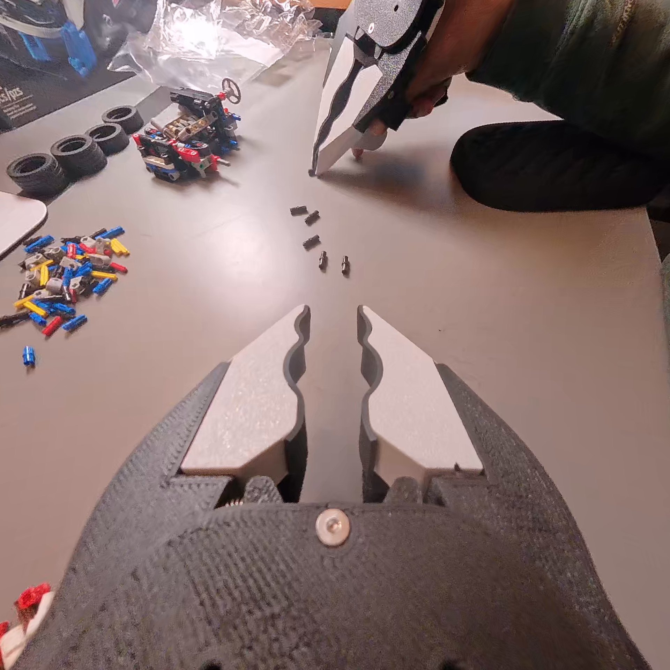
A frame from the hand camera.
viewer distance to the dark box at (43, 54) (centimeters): 35.7
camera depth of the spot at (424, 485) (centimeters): 6.4
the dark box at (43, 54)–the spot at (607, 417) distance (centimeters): 69.9
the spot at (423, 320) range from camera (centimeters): 21.0
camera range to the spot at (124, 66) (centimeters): 39.4
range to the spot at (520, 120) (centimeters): 34.3
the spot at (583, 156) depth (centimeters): 26.7
